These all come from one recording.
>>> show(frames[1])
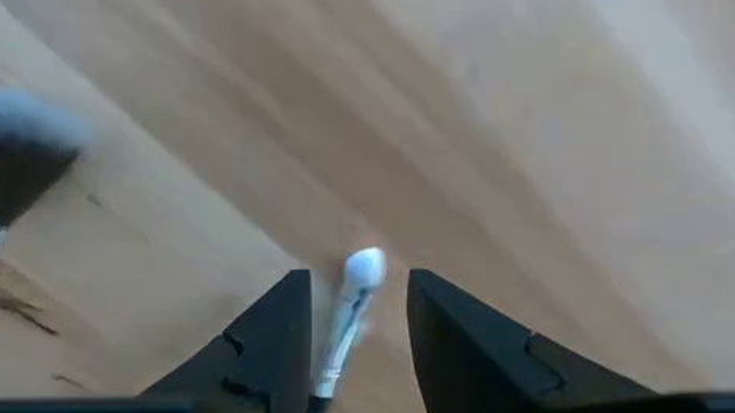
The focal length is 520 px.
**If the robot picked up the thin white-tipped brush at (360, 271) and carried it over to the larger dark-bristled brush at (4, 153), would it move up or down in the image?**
up

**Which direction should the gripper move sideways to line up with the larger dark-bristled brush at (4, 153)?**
left

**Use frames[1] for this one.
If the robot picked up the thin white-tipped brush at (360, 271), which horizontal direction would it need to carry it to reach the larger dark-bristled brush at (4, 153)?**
left

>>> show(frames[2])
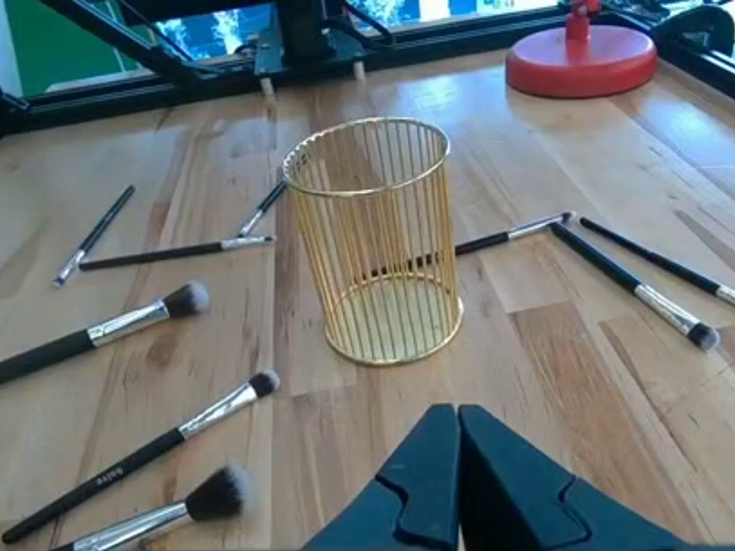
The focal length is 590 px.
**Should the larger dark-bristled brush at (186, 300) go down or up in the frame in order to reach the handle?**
down

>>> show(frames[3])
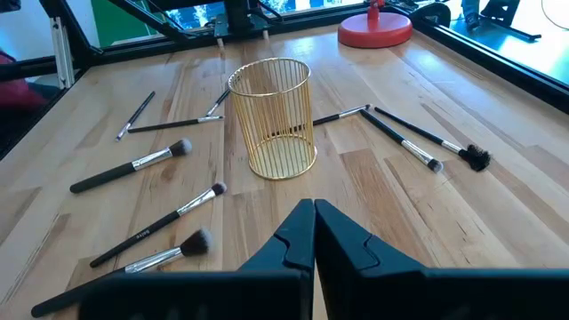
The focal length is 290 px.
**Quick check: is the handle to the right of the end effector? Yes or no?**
No.

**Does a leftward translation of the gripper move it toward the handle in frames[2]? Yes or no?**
Yes.

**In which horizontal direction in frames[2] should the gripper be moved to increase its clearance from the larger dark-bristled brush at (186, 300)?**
right

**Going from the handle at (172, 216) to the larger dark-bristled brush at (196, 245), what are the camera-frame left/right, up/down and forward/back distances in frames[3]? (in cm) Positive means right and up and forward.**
3, -2, -3

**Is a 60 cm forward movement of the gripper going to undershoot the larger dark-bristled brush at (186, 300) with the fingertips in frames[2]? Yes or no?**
No.

